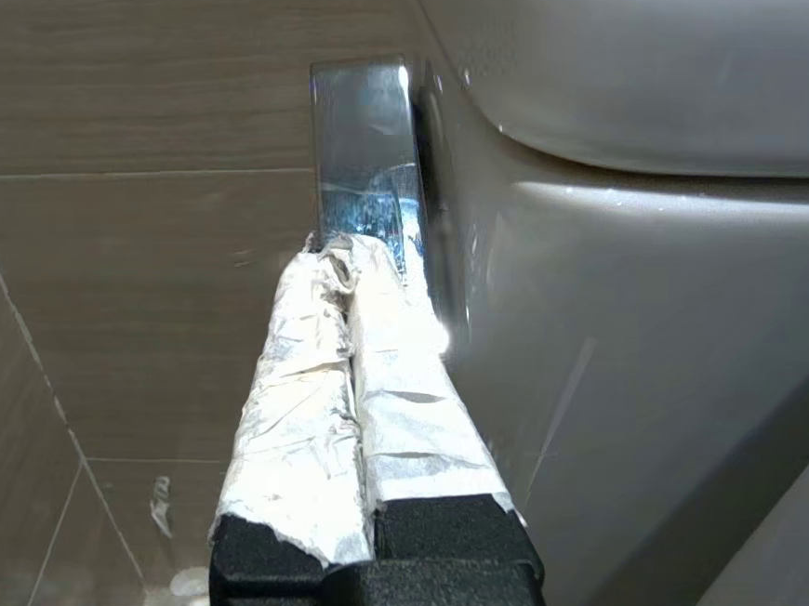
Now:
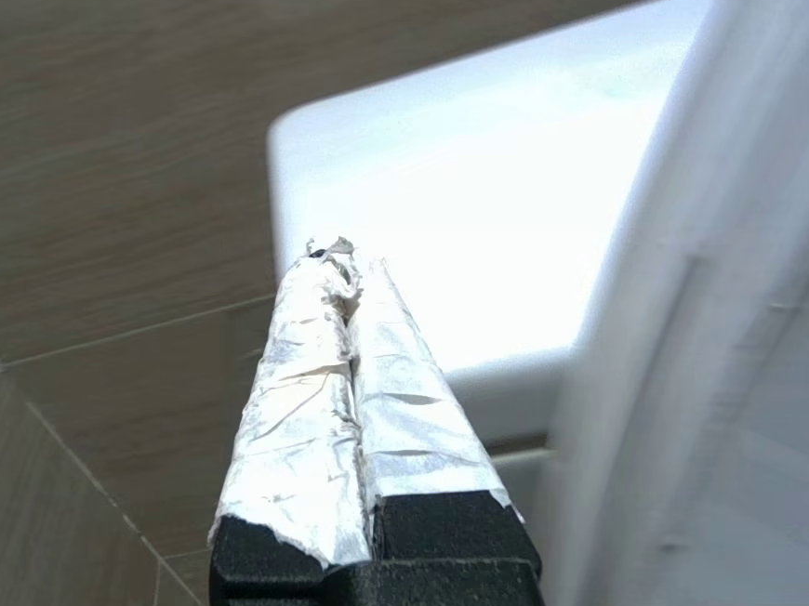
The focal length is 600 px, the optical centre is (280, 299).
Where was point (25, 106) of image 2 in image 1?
out of view
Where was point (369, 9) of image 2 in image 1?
out of view
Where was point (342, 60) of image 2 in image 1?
out of view
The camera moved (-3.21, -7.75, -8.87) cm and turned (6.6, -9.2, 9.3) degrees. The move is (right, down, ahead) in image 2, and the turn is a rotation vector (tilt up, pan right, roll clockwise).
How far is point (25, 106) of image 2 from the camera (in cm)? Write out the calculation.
Match in image 1: out of view, so can't triangulate
Depth ≈ 35.7 cm
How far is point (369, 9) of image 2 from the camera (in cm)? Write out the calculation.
Match in image 1: out of view, so can't triangulate
Depth ≈ 34.1 cm
